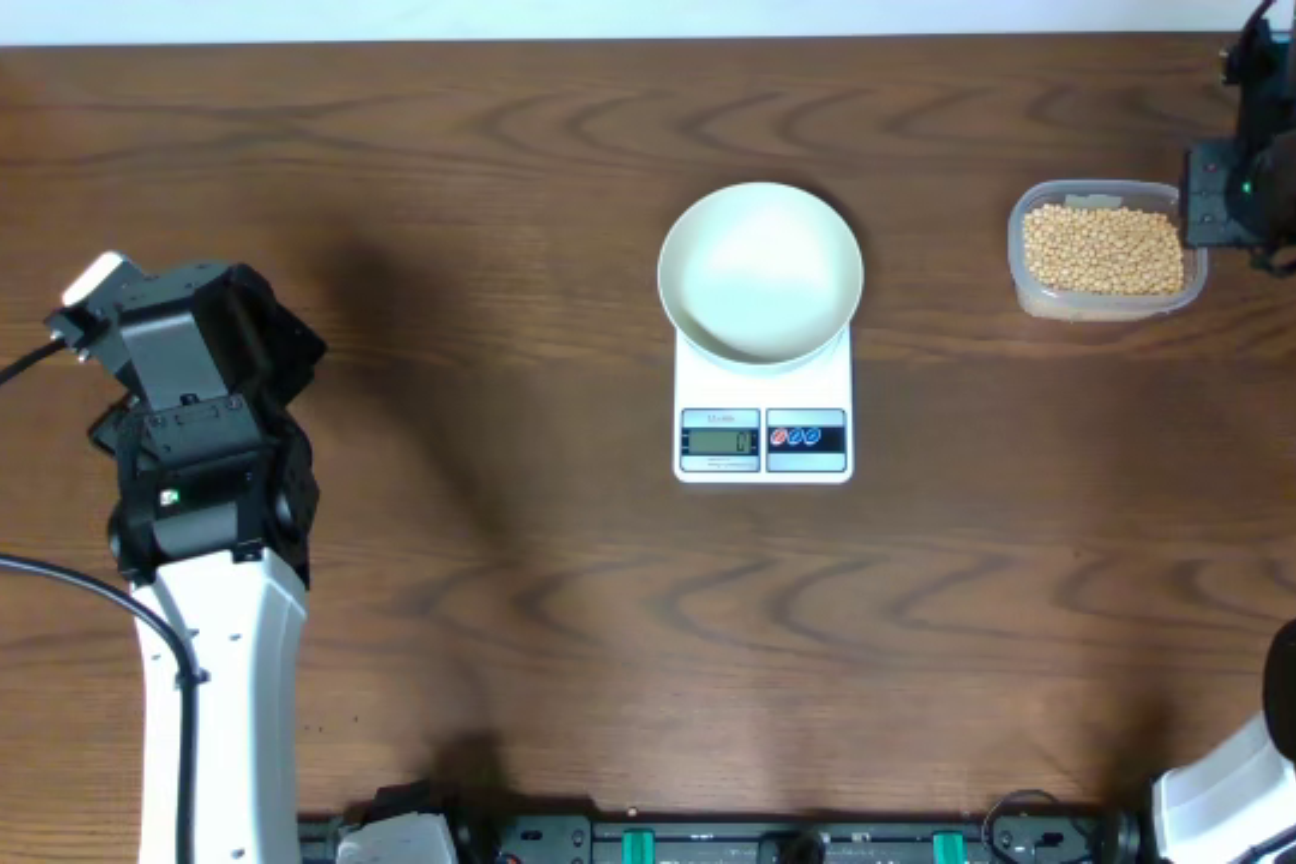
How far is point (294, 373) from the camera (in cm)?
67.9
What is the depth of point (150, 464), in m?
0.671
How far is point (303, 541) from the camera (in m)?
0.548
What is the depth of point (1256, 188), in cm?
62.7
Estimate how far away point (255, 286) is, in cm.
67.5
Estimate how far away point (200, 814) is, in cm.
42.7
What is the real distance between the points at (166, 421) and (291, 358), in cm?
14.3
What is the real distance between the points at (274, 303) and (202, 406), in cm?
15.7
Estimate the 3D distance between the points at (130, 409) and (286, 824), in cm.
29.6
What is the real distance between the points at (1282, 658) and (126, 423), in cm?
62.5
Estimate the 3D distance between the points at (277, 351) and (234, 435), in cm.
13.4
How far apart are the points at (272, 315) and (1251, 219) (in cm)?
59.7
